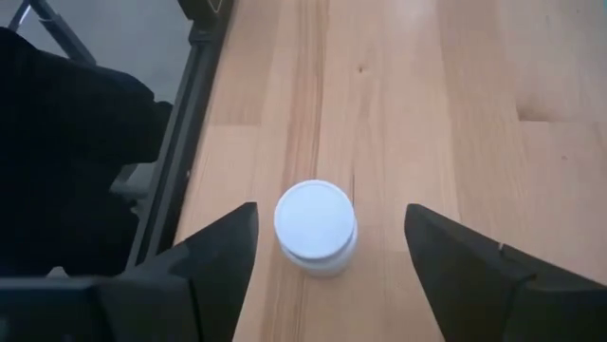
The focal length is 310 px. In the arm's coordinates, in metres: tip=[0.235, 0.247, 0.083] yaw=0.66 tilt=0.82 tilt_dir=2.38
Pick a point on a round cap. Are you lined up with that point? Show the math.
Round cap: at (315, 218)
Going straight down, the gripper lands at: (336, 239)
Offset right in the image ≈ -0.010 m
Offset up in the image ≈ 0.009 m
Image right, in the arm's axes = (cos(yaw), sin(yaw)) = (cos(0.66), sin(0.66)) = (0.790, 0.613)
Image up, in the arm's axes = (-sin(yaw), cos(yaw)) = (-0.613, 0.790)
Move = offset right × image right + offset up × image up = -0.010 × (0.790, 0.613) + 0.009 × (-0.613, 0.790) = (-0.013, 0.001) m
Target = tip + move = (0.235, 0.247) + (-0.013, 0.001) = (0.222, 0.248) m
Length of the move = √((-0.013)² + 0.001²) = 0.013 m
Lined up (within 0.02 m)? 0.013 < 0.02, so yes
